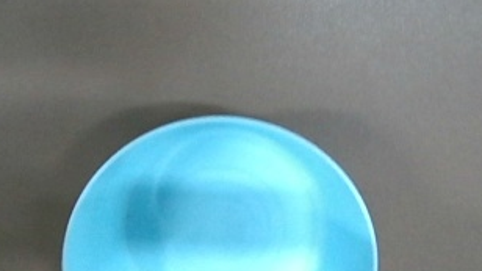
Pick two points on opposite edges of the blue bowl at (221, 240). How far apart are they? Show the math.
True size ≈ 12.2 cm
Edge pixels: (63, 263), (376, 263)
Size in the image = 376 − 63 = 313 px
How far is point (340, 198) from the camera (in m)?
0.251
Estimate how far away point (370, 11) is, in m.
0.257
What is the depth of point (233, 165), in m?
0.268
